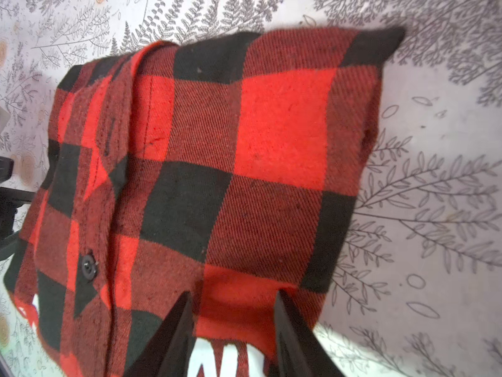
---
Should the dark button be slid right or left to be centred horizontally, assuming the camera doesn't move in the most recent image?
right
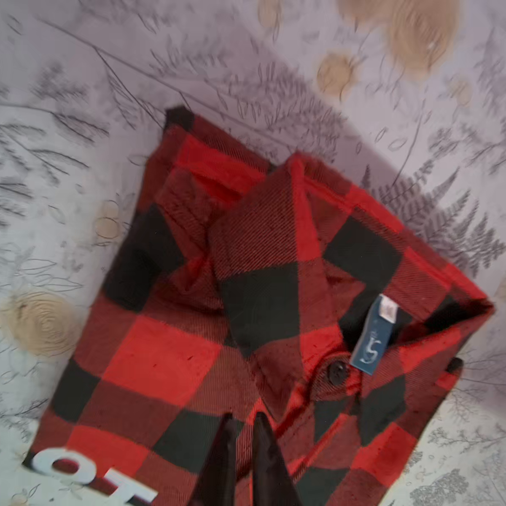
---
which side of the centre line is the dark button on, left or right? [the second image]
right
